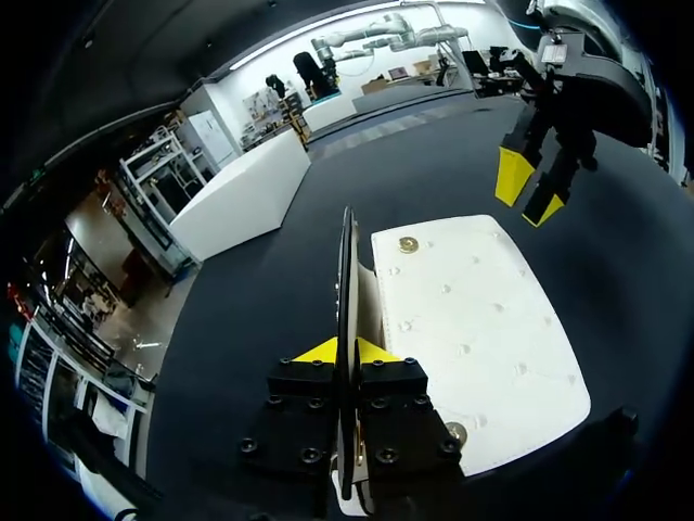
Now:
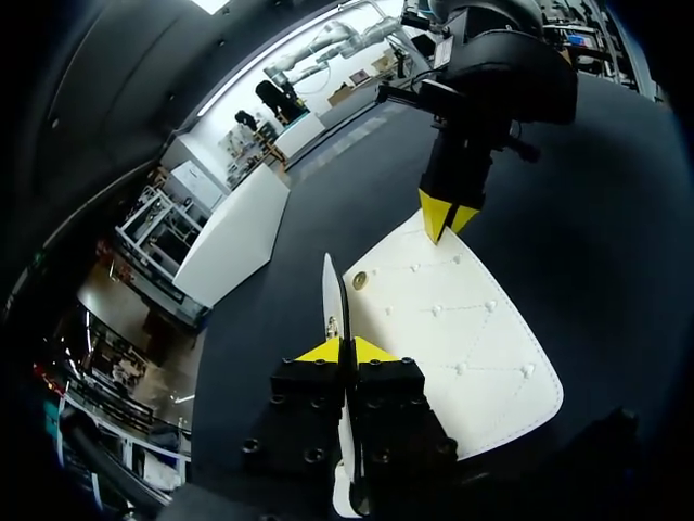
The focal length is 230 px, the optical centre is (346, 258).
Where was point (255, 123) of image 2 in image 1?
[284, 90]
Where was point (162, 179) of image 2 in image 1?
[177, 123]
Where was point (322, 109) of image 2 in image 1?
[354, 94]
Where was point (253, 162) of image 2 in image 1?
[271, 127]
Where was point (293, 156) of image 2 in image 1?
[316, 132]
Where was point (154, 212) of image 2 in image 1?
[162, 153]
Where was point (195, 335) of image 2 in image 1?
[171, 284]
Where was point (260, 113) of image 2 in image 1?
[291, 82]
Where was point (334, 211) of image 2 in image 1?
[359, 195]
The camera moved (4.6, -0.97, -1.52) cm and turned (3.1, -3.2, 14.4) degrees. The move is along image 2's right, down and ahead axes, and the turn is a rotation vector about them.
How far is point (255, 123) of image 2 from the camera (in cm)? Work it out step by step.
In image 1: (284, 90)
Lens distortion: too large to triangulate
Depth by eye ≈ 404.4 cm
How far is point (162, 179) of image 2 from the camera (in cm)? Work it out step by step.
In image 1: (177, 123)
Lens distortion: too large to triangulate
Depth by eye ≈ 337.6 cm
